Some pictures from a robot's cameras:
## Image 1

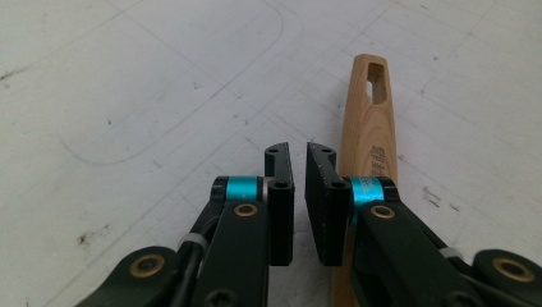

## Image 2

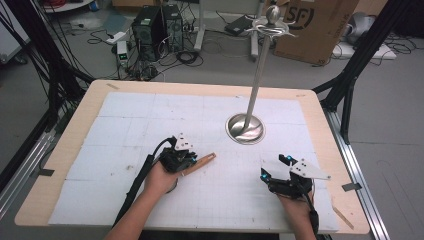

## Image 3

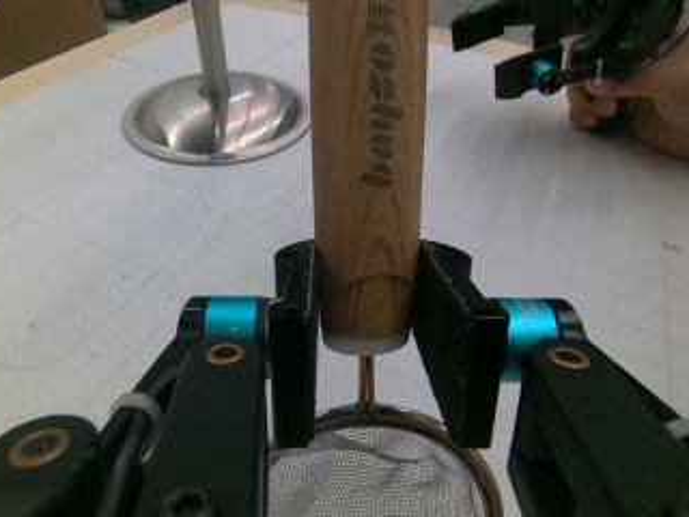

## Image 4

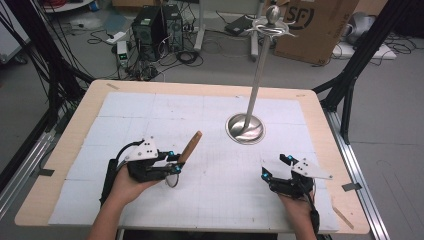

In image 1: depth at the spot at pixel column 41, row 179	131 millimetres
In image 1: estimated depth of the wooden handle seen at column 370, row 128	96 millimetres
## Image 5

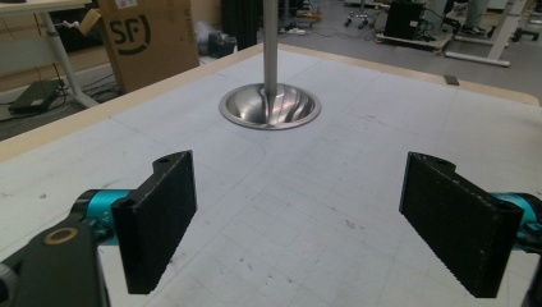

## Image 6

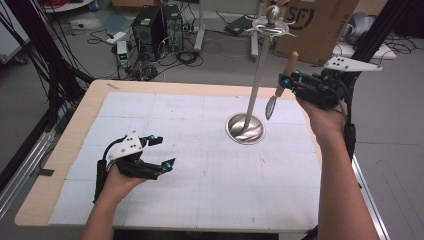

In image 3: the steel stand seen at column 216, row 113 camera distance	356 millimetres
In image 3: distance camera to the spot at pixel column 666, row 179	342 millimetres
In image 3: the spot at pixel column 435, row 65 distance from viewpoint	462 millimetres
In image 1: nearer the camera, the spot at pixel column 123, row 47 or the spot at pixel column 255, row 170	The spot at pixel column 255, row 170
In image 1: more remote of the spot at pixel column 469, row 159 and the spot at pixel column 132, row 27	The spot at pixel column 132, row 27
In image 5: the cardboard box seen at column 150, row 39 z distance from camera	1701 millimetres
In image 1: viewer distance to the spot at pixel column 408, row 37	164 millimetres
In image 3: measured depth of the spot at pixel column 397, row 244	85 millimetres
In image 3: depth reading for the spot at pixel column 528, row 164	344 millimetres
